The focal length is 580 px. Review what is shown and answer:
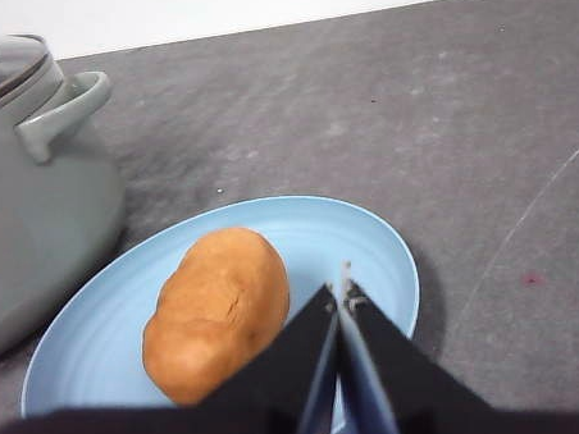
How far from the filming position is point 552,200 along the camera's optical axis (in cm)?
33.5

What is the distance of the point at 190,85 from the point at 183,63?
96 mm

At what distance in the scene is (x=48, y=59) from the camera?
364mm

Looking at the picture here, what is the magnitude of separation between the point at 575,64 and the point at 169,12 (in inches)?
23.34

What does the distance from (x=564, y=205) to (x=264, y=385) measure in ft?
0.97

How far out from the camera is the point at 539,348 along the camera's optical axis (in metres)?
0.26

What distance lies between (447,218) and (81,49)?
2.531 ft

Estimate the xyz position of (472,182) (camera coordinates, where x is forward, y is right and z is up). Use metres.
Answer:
(0.373, 0.121, 0.023)

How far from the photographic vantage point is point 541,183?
35.1cm

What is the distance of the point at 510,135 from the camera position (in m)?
0.41

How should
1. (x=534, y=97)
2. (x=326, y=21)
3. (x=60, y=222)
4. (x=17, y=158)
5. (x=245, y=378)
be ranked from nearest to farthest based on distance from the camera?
(x=245, y=378) < (x=17, y=158) < (x=60, y=222) < (x=534, y=97) < (x=326, y=21)

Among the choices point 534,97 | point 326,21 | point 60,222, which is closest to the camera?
point 60,222

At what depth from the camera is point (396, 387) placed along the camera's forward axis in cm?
8.5

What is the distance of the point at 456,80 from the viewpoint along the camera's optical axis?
50.7 cm

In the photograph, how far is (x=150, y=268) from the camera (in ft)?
1.21

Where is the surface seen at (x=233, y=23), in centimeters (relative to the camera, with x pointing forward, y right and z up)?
(83.2, -8.0, 28.0)

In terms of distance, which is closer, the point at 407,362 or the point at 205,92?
the point at 407,362

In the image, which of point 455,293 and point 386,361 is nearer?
point 386,361

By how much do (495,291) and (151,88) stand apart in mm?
536

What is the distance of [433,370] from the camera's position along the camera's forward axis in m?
0.09

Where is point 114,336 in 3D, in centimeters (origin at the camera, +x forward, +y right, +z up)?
(33.6, -9.6, -6.6)

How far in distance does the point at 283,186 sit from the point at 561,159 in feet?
0.65

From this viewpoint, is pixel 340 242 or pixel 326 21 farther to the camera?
pixel 326 21
